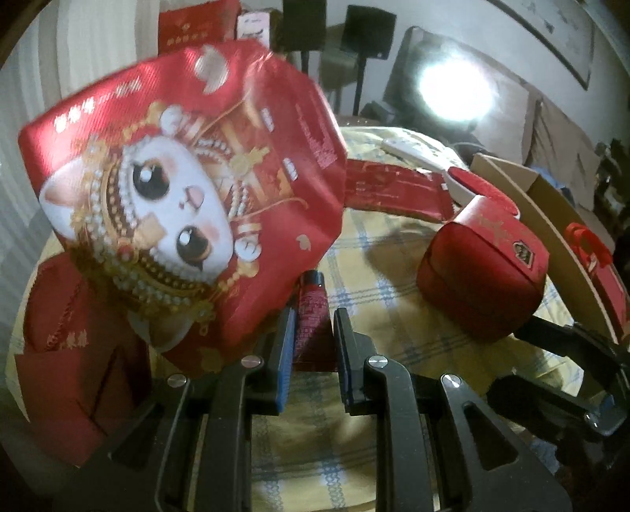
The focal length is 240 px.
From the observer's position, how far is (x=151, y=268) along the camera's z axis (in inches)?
3.23

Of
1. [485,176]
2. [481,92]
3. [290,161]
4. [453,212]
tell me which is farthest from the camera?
[481,92]

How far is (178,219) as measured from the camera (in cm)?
9.2

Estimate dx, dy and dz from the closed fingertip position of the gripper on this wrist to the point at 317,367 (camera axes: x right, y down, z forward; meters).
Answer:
(0.002, 0.017, -0.029)

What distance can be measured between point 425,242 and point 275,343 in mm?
154

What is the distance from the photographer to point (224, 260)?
108mm

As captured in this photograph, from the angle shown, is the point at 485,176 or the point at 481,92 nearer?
the point at 485,176

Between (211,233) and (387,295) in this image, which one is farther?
(387,295)

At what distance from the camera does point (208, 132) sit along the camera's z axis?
98mm

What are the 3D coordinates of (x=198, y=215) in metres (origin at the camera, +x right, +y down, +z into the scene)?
(-0.051, -0.017, 0.099)

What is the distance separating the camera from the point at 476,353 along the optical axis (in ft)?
0.408

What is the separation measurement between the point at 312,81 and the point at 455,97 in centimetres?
57.5

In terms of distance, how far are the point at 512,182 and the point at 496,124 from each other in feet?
2.519

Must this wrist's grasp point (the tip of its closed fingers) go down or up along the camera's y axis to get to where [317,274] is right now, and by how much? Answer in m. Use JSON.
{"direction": "up", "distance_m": 0.023}

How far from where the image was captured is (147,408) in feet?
0.161

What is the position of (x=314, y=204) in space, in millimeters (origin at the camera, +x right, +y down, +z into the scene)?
(1, -31, 155)

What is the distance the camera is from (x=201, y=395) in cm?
6.3

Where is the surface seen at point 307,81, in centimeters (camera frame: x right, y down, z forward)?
(-0.4, -12.1, 14.0)

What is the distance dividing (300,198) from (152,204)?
88 mm

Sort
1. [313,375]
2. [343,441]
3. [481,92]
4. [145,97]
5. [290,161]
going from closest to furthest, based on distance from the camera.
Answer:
[145,97] < [343,441] < [313,375] < [290,161] < [481,92]

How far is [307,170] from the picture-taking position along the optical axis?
0.151 metres

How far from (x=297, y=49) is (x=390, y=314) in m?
0.818

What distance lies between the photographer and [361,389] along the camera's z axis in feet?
0.225

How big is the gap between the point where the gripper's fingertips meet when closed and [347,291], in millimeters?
34

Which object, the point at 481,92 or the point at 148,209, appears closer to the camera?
the point at 148,209

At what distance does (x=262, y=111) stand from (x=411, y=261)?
0.145m

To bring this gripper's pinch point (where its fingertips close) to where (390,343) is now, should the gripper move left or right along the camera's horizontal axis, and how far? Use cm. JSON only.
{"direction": "right", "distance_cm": 4.6}
